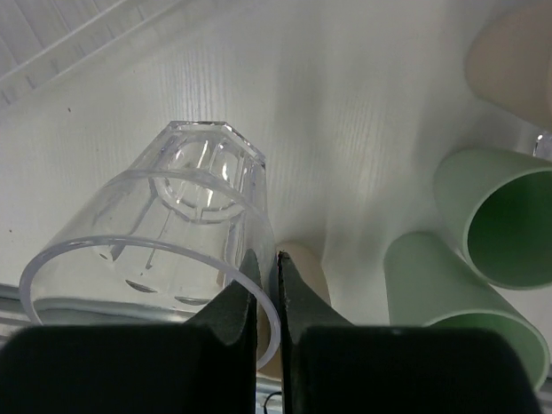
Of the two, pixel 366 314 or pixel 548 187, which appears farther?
pixel 366 314

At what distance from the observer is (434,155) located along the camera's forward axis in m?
0.29

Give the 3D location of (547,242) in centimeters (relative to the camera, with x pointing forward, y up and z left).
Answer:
(20.9, -2.2, -16.4)

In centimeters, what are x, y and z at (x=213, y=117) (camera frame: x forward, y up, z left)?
(29.8, 7.7, 5.4)

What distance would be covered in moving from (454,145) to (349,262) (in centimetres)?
13.9

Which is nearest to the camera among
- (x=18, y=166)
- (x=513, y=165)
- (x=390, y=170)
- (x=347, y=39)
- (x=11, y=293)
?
(x=513, y=165)

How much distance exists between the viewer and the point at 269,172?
1.021 feet

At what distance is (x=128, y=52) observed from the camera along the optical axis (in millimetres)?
286

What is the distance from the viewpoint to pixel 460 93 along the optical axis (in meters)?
0.27

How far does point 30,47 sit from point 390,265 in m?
0.36

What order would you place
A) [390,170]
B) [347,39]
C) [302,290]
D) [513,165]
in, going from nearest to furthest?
[302,290], [513,165], [347,39], [390,170]

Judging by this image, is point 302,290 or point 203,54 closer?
point 302,290

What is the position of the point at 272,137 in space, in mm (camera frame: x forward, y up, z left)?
(299, 60, 3)

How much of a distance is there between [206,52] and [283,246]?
0.596ft

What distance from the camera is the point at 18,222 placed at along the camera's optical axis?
0.36 metres

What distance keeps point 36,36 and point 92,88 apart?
0.194 ft

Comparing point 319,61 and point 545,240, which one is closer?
point 545,240

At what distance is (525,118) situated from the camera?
0.645 ft

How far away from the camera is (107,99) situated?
303 millimetres

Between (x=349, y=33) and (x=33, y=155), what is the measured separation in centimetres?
31.0

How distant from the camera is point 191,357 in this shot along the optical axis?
3.2 centimetres

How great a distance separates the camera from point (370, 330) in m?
0.03
